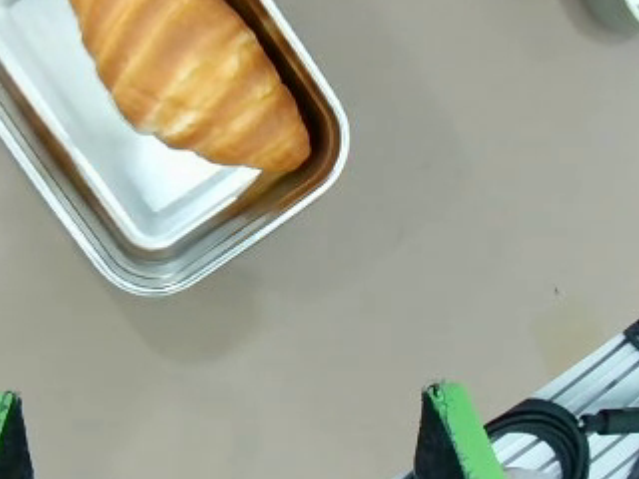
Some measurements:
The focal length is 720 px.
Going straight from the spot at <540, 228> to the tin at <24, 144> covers 28 cm.
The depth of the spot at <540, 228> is 41 cm.
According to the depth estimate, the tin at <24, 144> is 31 cm from the camera.
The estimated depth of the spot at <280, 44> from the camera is 31 cm.
